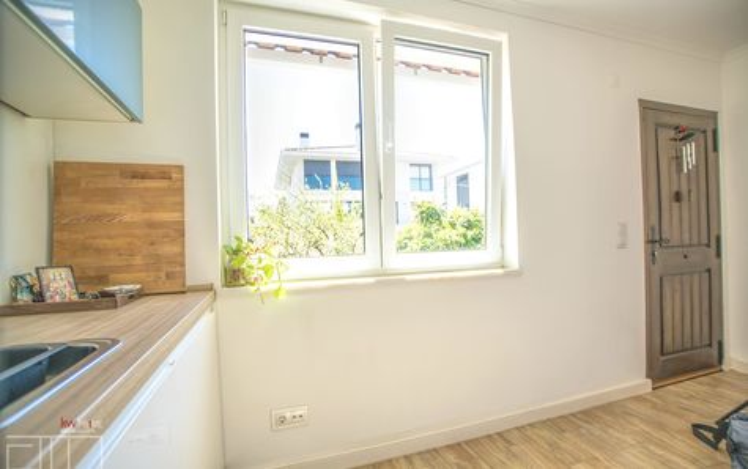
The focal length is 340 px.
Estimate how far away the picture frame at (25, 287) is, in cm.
111.7
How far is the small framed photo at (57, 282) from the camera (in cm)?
119.2
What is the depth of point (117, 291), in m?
1.285
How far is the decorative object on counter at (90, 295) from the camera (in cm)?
127.2
